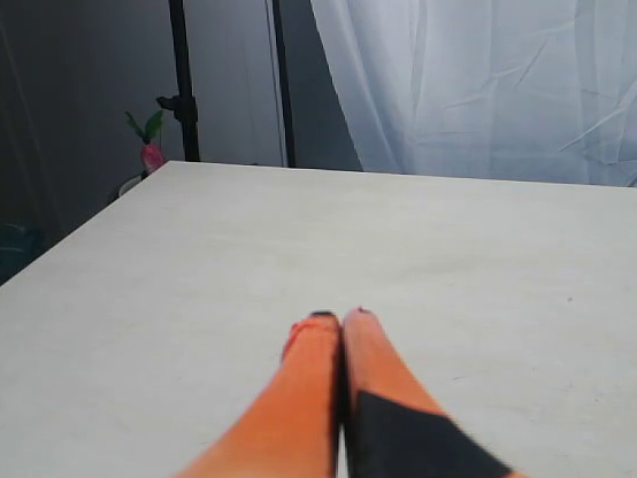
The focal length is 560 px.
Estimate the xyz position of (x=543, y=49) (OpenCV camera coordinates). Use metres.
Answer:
(0.273, -0.230, 0.673)

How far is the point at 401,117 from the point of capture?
30.11 inches

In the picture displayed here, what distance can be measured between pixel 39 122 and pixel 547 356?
4.380ft

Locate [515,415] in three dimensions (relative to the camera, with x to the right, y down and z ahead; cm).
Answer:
(12.4, 11.1, 36.4)

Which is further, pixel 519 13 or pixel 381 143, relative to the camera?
pixel 381 143

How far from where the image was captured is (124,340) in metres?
0.443

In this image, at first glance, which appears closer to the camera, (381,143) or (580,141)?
(580,141)

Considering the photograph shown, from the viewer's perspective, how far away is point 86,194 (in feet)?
4.768

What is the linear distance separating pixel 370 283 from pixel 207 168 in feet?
1.107

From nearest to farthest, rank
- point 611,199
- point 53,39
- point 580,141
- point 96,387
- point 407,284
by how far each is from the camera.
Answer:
point 96,387
point 407,284
point 611,199
point 580,141
point 53,39

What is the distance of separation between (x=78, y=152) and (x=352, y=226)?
3.398ft

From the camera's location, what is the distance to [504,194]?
0.630m

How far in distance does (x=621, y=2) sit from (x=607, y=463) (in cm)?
53.0

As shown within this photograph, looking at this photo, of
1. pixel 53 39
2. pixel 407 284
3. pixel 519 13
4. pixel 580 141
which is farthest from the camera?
pixel 53 39

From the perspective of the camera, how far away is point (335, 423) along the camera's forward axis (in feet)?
0.303

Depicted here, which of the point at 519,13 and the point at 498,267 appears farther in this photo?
the point at 519,13

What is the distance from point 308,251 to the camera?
54.5 centimetres

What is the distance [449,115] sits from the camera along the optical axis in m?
0.738

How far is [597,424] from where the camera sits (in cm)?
35.5

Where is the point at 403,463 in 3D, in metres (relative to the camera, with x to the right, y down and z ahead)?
(0.010, 0.026, 0.068)

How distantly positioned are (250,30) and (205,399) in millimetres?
773

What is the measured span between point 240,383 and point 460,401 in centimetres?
14.7

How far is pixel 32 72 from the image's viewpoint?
1.316 m
